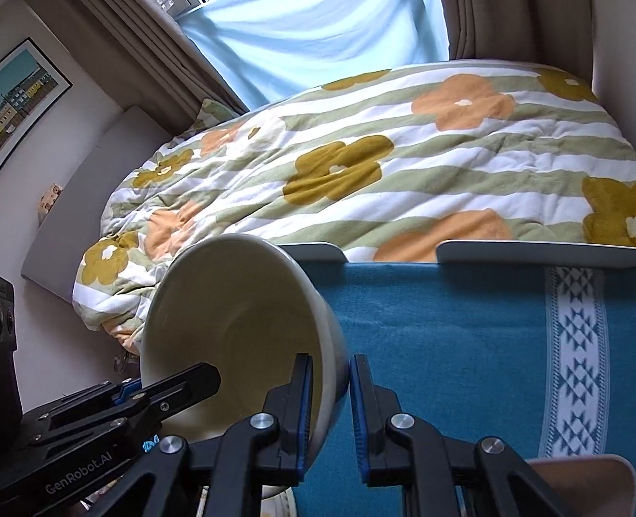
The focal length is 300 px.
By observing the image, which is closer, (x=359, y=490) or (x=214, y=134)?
(x=359, y=490)

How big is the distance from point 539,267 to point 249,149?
35.30 inches

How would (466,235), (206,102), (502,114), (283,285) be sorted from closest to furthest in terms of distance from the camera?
(283,285) < (466,235) < (502,114) < (206,102)

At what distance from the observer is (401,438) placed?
0.201ft

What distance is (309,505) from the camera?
0.666 ft

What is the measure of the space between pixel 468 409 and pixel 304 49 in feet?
4.473

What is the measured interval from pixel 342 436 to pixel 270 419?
20.1 centimetres

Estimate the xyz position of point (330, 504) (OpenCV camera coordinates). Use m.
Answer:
(0.010, 0.215, 0.198)

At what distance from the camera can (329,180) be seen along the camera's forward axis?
68.2 centimetres

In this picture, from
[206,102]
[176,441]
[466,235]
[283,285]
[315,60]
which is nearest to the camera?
[176,441]

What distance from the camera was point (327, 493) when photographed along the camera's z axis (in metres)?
0.205

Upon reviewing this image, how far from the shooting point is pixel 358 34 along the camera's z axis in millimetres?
964

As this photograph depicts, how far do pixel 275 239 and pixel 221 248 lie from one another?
0.521 m

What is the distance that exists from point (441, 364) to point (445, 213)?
1.145 feet

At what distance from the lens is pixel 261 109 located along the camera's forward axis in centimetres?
108.4

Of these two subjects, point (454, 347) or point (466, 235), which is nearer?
point (454, 347)

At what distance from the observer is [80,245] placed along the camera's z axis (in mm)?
960

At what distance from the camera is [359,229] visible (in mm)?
554

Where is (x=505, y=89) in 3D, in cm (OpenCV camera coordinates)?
(48.9, -46.8, 58.8)

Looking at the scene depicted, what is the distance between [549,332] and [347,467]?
0.695ft

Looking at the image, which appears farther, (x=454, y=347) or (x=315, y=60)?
(x=315, y=60)

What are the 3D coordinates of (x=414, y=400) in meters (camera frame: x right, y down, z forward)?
(0.081, 0.118, 0.221)

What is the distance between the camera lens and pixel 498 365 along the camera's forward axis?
201 millimetres
